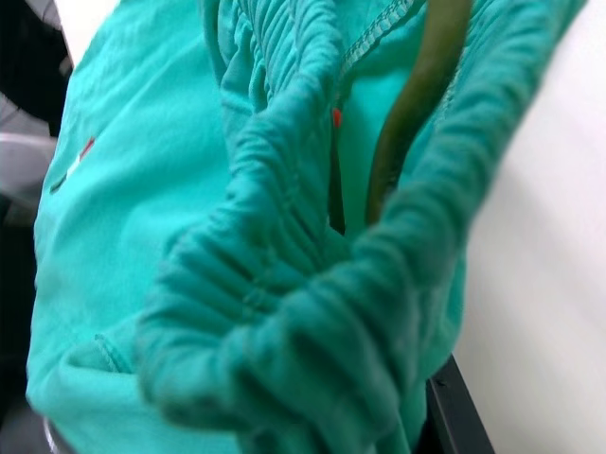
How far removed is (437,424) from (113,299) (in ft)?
0.318

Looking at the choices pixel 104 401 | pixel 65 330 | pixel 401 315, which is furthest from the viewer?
pixel 65 330

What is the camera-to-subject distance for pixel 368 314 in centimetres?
5.4

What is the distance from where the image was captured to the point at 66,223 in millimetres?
134

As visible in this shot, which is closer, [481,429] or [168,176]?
[481,429]

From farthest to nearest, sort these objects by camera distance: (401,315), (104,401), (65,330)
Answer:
1. (65,330)
2. (104,401)
3. (401,315)

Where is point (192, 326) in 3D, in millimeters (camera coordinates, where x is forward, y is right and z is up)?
(63, -18, -17)

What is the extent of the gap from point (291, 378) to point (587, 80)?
0.171 m

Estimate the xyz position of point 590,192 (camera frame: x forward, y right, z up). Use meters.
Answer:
(0.136, 0.107, 0.013)

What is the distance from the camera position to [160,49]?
0.521 ft

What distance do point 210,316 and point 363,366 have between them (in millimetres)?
27

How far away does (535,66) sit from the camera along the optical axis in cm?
8.1

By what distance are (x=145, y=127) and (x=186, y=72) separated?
1.06 inches

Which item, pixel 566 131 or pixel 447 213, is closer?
pixel 447 213

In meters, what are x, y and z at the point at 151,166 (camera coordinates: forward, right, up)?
(0.128, -0.051, 0.021)

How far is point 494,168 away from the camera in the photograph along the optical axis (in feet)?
0.238

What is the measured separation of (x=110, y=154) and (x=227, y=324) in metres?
0.106

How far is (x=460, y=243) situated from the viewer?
0.064 m

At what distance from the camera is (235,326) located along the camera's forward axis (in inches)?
2.53

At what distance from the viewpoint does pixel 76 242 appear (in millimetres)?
131

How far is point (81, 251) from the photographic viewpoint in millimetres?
129

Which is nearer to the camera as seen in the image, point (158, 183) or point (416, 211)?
point (416, 211)

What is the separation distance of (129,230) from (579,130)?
17.0cm
